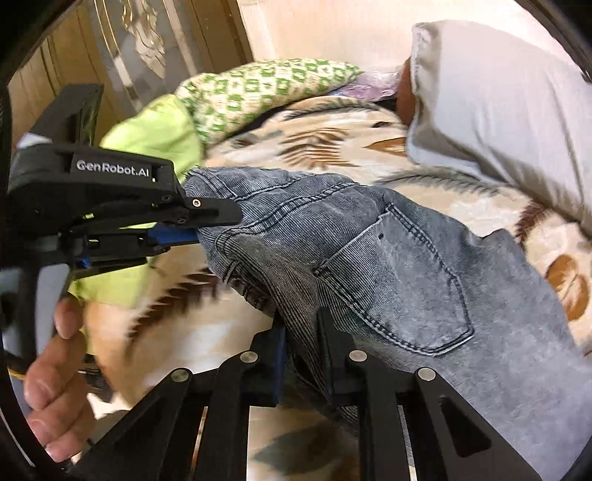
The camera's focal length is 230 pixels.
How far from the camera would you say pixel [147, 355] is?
18.5 cm.
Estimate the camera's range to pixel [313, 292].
11.9 cm.
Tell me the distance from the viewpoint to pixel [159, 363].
17.9 cm.
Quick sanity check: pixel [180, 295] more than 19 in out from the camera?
No.
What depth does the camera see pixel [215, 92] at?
40.1 cm.
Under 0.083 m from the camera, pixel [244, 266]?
No.
